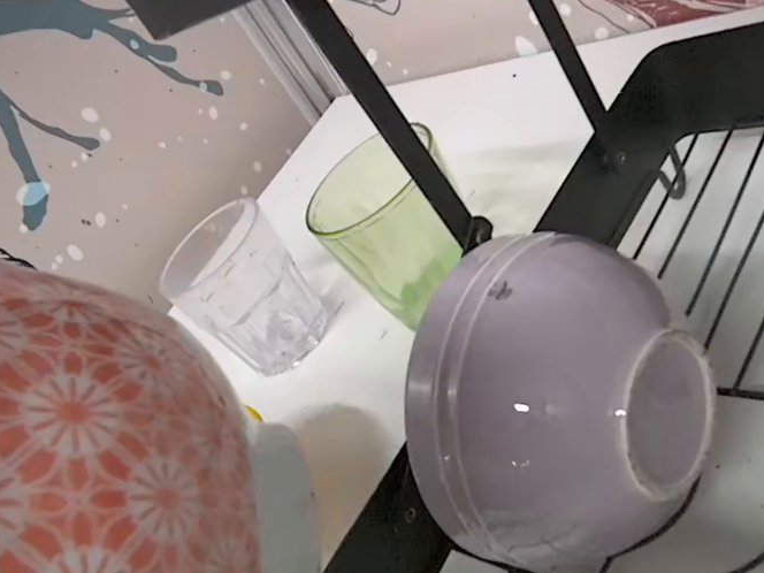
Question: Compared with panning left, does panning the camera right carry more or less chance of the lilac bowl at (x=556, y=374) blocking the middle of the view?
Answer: more

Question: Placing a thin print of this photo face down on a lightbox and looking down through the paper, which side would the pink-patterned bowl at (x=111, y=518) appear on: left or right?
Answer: right

